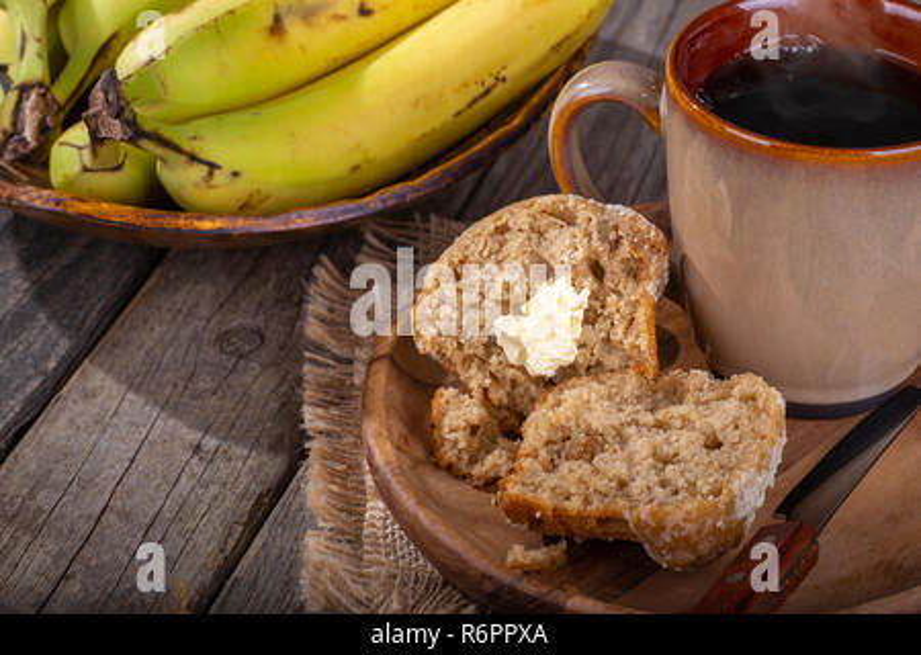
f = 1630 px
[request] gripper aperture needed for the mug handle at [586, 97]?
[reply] 35 millimetres
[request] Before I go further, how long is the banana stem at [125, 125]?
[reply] 50 millimetres
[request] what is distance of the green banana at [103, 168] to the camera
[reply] 599 millimetres
